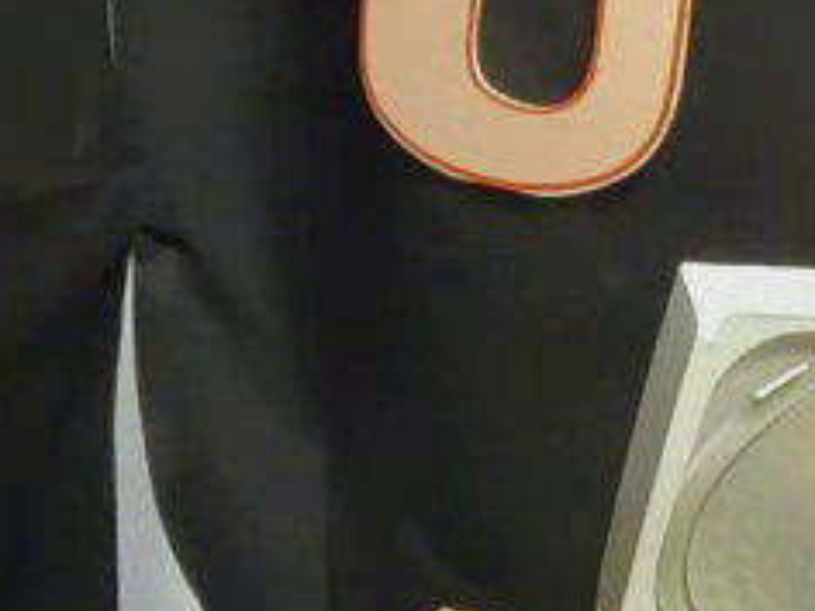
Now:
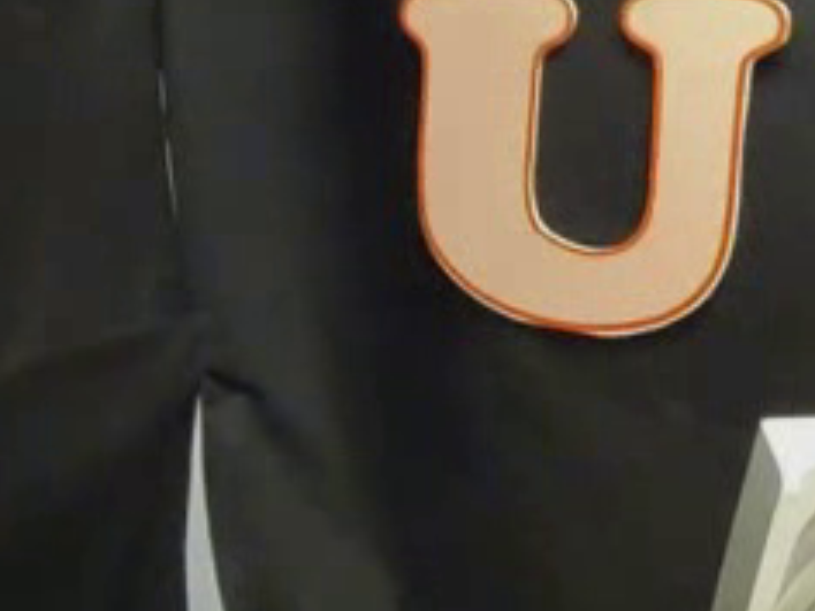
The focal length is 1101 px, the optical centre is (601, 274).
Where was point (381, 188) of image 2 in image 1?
[323, 40]
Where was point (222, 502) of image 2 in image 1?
[151, 362]
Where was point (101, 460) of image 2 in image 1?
[27, 315]
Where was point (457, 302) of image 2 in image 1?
[394, 156]
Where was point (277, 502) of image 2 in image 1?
[207, 363]
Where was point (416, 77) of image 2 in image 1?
out of view
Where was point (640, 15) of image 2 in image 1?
out of view
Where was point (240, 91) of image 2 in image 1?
out of view
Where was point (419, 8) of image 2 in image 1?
out of view
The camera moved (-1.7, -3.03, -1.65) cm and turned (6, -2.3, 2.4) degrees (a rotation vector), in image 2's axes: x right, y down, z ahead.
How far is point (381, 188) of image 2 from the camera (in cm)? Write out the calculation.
Same point in image 1: (323, 40)
Lens distortion: too large to triangulate
Estimated depth ≈ 98.1 cm
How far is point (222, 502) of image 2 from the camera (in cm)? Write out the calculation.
Same point in image 1: (151, 362)
Lens distortion: too large to triangulate
Estimated depth ≈ 101.5 cm
